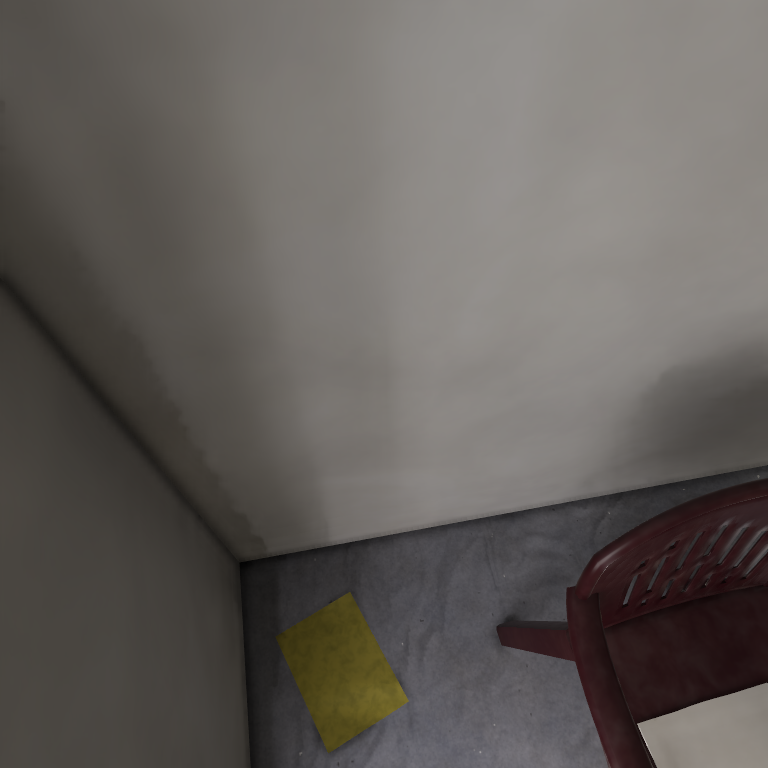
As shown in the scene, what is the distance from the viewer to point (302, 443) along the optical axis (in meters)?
1.11

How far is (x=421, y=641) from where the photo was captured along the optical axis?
1.54 metres

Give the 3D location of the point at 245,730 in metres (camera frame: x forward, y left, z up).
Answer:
(1.409, 0.325, -0.813)

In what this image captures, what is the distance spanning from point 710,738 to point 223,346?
1.06 m

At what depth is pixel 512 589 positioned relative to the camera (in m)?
1.60

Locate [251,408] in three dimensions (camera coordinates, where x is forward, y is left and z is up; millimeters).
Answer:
(976, 216, -40)

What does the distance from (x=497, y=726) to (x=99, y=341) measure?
1.27m

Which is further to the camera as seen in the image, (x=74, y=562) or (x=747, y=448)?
(x=747, y=448)

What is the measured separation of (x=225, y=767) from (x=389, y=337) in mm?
949

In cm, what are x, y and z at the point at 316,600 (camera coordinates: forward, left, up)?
(159.3, 17.9, -57.5)

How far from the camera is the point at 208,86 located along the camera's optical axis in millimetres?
516

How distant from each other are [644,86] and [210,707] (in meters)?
1.24

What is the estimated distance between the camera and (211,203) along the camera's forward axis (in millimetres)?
620

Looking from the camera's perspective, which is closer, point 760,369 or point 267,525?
point 760,369

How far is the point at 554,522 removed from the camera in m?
1.69

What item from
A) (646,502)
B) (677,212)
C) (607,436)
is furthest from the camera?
(646,502)

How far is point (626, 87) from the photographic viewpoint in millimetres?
592

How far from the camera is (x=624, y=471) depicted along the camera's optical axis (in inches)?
62.35

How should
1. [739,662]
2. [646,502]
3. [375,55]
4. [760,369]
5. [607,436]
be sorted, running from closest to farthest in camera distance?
[375,55] → [739,662] → [760,369] → [607,436] → [646,502]

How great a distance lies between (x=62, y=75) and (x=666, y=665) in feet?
4.17

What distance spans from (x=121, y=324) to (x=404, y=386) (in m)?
0.45

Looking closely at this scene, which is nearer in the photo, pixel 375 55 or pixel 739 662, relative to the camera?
pixel 375 55

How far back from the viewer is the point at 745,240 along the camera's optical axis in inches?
32.88
